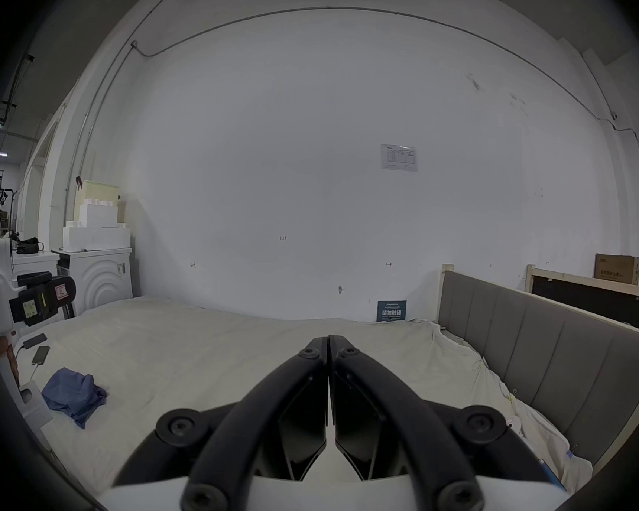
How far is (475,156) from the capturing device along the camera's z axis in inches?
41.09

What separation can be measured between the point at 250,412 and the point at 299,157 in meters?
1.273

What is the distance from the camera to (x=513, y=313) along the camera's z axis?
45.9 centimetres

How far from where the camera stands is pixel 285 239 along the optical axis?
3.938 ft

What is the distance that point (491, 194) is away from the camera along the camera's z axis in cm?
105.3

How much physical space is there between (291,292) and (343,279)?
310 mm

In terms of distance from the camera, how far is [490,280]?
109.4cm

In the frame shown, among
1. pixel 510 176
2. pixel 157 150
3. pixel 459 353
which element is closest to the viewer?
pixel 459 353

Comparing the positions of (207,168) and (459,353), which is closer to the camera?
(459,353)

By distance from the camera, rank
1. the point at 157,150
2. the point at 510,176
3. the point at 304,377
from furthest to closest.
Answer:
the point at 157,150 → the point at 510,176 → the point at 304,377

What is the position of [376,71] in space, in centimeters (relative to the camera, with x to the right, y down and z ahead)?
(37.4, -128.1, 105.5)

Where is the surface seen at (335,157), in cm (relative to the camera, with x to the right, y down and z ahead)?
(8.7, -57.1, 113.8)

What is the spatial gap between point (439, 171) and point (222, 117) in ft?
4.937

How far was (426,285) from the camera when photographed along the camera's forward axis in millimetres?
1141

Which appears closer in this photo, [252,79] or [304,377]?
[304,377]

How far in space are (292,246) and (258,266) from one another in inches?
9.70

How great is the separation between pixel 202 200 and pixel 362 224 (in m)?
1.039

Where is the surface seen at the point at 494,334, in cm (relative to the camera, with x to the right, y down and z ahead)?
(60.3, 28.4, 53.2)

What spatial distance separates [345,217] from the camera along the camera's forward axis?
1.160 meters

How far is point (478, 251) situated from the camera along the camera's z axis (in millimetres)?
1093

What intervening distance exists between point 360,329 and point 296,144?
3.651 ft

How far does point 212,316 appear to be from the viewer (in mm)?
1092

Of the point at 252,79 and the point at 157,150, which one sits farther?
the point at 157,150
